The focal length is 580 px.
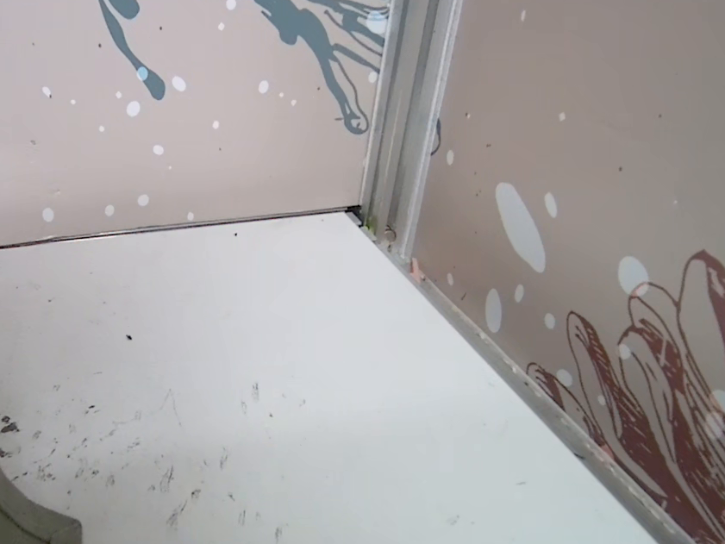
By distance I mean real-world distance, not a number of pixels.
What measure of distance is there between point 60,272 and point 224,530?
0.761 feet

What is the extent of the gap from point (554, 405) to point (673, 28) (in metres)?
0.205

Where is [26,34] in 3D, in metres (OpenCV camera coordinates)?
(-0.235, -0.159, 0.384)

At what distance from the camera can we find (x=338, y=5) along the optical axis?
47.9cm

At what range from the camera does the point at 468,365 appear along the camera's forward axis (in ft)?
1.187

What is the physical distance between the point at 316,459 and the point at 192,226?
0.279m

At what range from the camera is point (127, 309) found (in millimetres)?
350

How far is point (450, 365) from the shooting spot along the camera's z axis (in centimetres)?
35.9

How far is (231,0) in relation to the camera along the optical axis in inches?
17.36

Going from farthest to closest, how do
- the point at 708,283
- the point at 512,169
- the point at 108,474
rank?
the point at 512,169, the point at 708,283, the point at 108,474

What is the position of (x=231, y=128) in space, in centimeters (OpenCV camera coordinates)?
(-10.9, -11.0, 48.2)

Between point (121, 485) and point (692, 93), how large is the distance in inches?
12.04

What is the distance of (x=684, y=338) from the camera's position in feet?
1.102

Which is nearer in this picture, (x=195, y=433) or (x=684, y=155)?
(x=195, y=433)

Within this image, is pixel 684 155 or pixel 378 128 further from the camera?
pixel 378 128

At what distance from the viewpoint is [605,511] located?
28.7 cm

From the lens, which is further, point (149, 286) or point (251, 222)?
point (251, 222)

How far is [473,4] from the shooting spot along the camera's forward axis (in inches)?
18.28

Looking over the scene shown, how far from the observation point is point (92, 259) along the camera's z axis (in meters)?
0.390

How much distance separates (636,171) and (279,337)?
19.8 centimetres

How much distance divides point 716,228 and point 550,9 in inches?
6.05

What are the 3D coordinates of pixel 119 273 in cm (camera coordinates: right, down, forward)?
(-16.8, -0.1, 38.1)

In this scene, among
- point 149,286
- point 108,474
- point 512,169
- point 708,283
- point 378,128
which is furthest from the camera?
point 378,128
